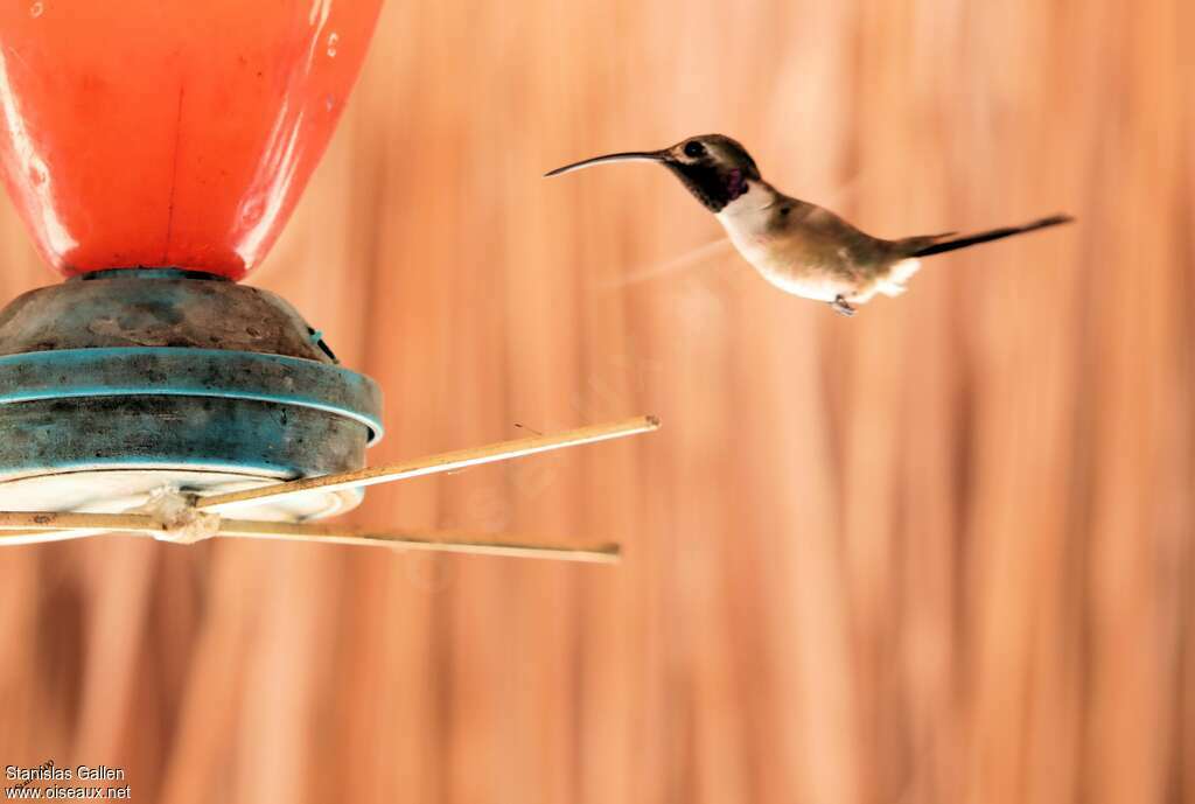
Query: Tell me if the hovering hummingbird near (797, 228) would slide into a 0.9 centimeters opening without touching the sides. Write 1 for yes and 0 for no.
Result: 0
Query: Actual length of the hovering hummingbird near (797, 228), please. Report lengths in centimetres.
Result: 13.4 centimeters
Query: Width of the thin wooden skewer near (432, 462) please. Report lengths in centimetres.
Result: 0.4 centimeters
